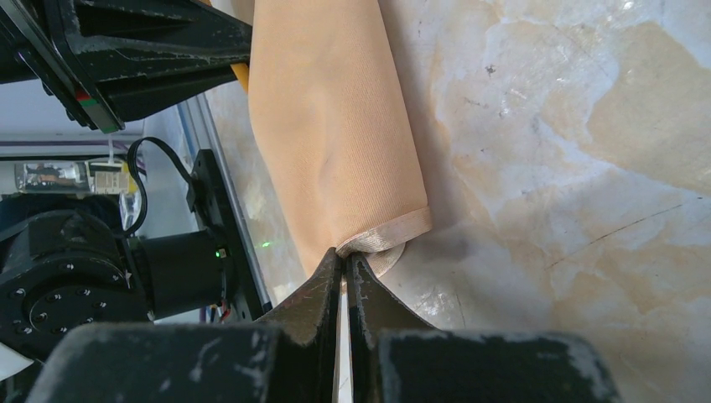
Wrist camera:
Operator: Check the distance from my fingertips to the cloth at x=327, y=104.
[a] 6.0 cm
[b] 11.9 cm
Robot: a
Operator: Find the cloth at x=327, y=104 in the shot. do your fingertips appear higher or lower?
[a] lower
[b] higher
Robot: a
